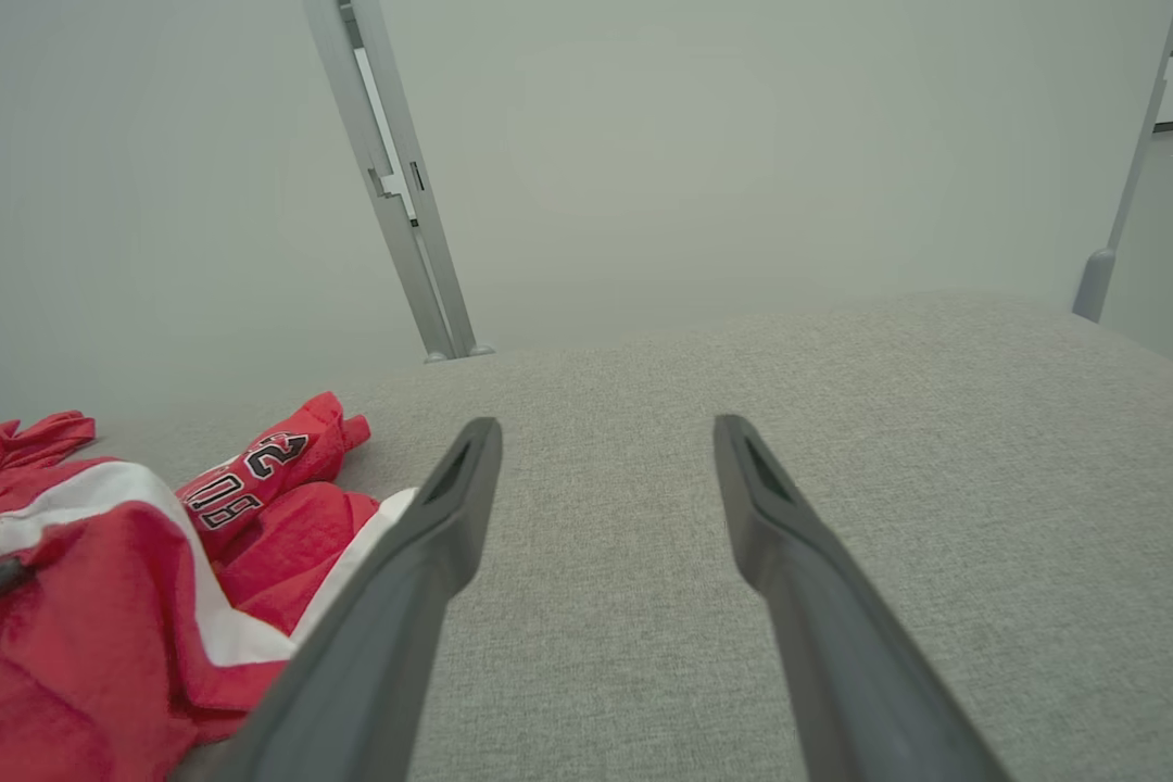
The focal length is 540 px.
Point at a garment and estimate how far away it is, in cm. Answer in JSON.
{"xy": [115, 666], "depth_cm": 17.7}
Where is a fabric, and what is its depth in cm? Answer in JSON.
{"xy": [1037, 476], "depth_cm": 24.3}
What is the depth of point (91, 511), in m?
0.20
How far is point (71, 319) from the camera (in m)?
0.75
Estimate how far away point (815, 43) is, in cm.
60.8
